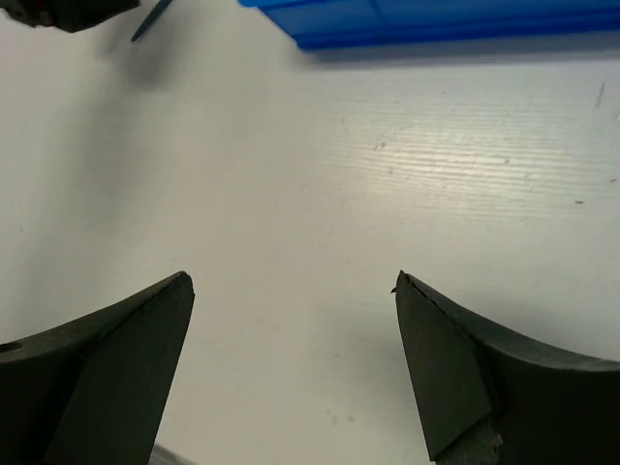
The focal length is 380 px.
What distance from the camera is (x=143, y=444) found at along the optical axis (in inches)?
4.15

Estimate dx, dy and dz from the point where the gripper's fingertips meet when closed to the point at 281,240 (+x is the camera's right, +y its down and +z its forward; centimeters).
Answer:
(-2.0, -1.4, 19.7)

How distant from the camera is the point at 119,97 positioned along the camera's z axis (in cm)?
44.2

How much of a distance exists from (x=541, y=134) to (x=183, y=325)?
255mm

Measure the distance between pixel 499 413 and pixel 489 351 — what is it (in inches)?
0.45

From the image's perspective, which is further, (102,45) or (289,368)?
(102,45)

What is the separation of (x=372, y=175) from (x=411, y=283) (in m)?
0.190

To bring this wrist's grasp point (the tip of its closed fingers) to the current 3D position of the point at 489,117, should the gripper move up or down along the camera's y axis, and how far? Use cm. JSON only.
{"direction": "up", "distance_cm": 10.3}

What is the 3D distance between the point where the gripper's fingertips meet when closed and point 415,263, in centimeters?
16.8

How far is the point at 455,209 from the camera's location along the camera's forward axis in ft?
0.916

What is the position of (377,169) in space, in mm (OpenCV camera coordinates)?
(54, -56, 306)

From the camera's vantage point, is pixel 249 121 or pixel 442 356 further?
pixel 249 121

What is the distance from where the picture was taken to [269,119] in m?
0.351

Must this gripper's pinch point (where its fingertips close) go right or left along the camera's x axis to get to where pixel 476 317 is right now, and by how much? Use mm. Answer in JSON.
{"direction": "right", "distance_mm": 50}

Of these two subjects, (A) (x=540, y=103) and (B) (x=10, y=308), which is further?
(B) (x=10, y=308)

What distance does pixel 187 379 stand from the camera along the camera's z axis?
15.74 inches

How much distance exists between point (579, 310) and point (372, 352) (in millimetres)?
148

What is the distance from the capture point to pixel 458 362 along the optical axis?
8.8 centimetres

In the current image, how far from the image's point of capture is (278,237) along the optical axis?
0.348 metres

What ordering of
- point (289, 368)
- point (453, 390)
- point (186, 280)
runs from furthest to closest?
point (289, 368) > point (186, 280) > point (453, 390)

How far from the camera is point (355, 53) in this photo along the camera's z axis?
0.313 metres

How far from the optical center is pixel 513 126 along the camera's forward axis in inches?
10.30

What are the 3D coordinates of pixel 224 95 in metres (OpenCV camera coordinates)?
(-0.085, -0.141, 0.374)

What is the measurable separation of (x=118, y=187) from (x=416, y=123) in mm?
345

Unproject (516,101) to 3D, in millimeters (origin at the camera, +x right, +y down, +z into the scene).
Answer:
(143, -95, 261)

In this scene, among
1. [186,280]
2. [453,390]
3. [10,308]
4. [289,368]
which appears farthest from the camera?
[10,308]

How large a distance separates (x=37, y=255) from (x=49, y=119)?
0.186 metres
